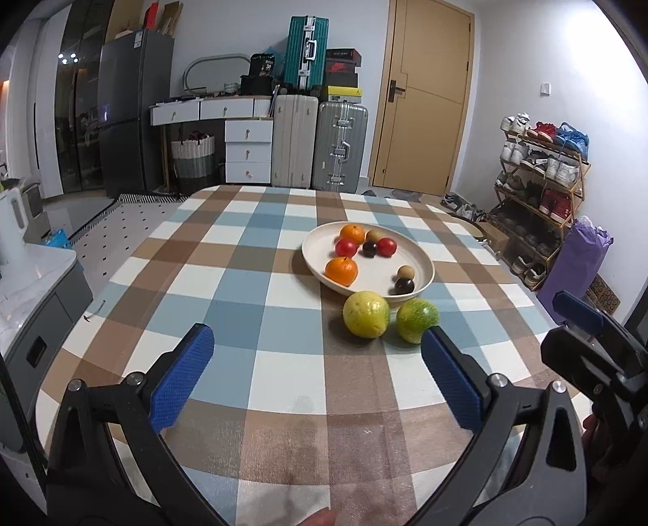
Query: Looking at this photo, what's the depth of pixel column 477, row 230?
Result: 101.5 cm
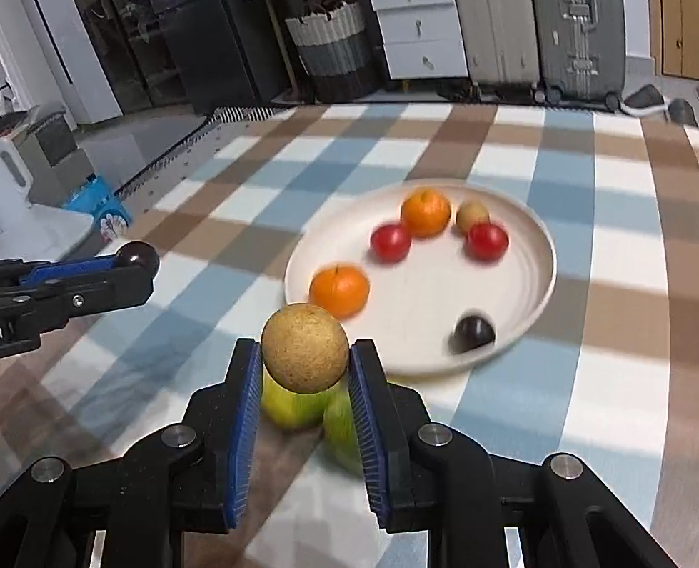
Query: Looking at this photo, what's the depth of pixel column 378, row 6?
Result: 152.7 cm
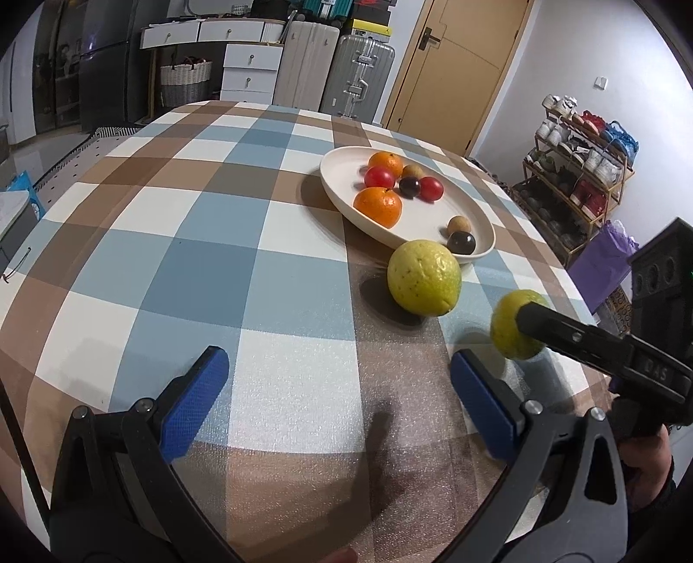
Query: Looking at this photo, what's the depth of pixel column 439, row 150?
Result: 53.5 cm
